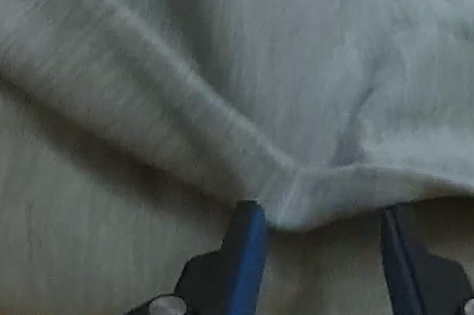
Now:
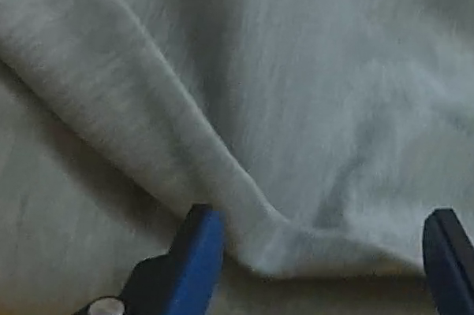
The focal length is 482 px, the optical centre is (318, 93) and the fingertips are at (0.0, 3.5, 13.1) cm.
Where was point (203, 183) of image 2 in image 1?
[204, 143]
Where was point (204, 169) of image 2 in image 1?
[201, 128]
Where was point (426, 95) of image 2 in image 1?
[429, 14]
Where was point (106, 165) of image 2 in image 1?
[104, 146]
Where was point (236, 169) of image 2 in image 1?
[234, 120]
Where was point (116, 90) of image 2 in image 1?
[96, 65]
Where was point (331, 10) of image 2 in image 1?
out of view
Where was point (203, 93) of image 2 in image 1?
[194, 56]
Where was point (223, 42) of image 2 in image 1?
[203, 0]
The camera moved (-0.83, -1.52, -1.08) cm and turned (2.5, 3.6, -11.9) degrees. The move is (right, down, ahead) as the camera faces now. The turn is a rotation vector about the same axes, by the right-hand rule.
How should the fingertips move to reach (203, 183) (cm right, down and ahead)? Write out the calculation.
Match in image 1: (204, 143)
Lens distortion: small
Without the rotation = (204, 143) rotated by (-2.5, -3.6, 11.9) degrees = (161, 137)
Disparity in y = 137 - 183 = -46 px
Pixels from centre = 137 - 93 = 44 px
Depth = (focal length * move down - pixels from centre * move ahead) / disparity = (482 * (-1.52) - 44 * (-1.08)) / (-46) = (-732.64 - (-47.52)) / (-46) = -685.12 / (-46) = 14.9 cm
Right of the camera: about -3.7 cm
Down from the camera: about 2.9 cm
From the fingertips = (right, down, depth) - fingertips = (-3.7, 2.9, 14.9) - (0.0, 3.5, 13.1) = (-3.7, -0.6, 1.8) cm
Between the fingers? no
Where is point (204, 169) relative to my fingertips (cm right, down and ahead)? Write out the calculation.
Match in image 1: (201, 128)
Lens distortion: small
Without the rotation = (201, 128) rotated by (-2.5, -3.6, 11.9) degrees = (161, 121)
Disparity in y = 121 - 169 = -48 px
Pixels from centre = 121 - 93 = 28 px
Depth = (focal length * move down - pixels from centre * move ahead) / disparity = (482 * (-1.52) - 28 * (-1.08)) / (-48) = (-732.64 - (-30.24)) / (-48) = -702.4 / (-48) = 14.6 cm
Right of the camera = (x - centre x) * depth / focal length = (204 - 318) * 14.6 / 482 = -3.5 cm
Down from the camera = (y - centre y) * depth / focal length = (169 - 93) * 14.6 / 482 = 2.3 cm
From the fingertips = (right, down, depth) - fingertips = (-3.5, 2.3, 14.6) - (0.0, 3.5, 13.1) = (-3.5, -1.2, 1.5) cm
Between the fingers? no
